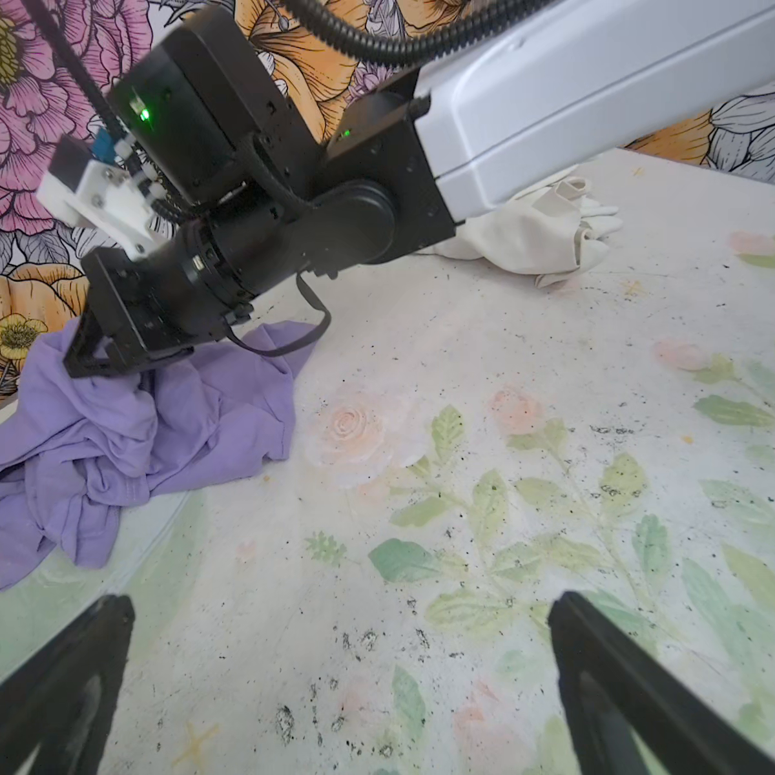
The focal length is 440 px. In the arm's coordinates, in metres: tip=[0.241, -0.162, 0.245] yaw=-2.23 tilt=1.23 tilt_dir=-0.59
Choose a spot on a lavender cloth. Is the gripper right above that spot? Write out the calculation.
Lavender cloth: pixel (104, 442)
Where the gripper would land: (412, 744)
Gap right in the image ~ -0.213 m
Gap up in the image ~ 0.174 m
Image right, in the arm's axes = (cos(yaw), sin(yaw)) = (cos(-2.23), sin(-2.23)) = (-0.612, -0.790)
Image up, in the arm's axes = (-sin(yaw), cos(yaw)) = (0.790, -0.612)
Move = gap right * image right + gap up * image up = -0.213 * (-0.612, -0.790) + 0.174 * (0.790, -0.612) = (0.268, 0.062) m
New position = tip + move = (0.241, -0.162) + (0.268, 0.062) = (0.509, -0.100) m
Length of the move = sqrt(0.268**2 + 0.062**2) = 0.275 m
Lined up (within 0.02 m)? 0.275 >= 0.02, so no
